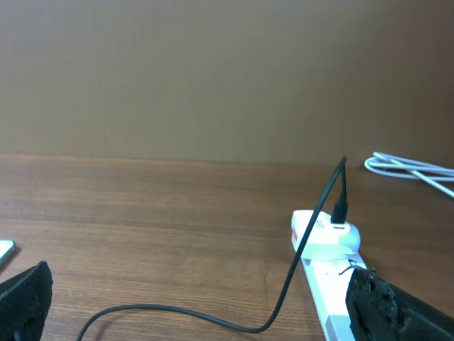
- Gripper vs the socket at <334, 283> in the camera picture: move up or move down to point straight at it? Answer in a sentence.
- From the wrist cam's viewpoint, getting the tool on the socket at <334, 283> means going down.
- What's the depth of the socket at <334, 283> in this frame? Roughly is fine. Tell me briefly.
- The depth of the socket at <334, 283> is 308 millimeters.
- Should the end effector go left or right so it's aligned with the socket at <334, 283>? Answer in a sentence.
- Aligning the TCP with the socket at <334, 283> requires a shift to the right.
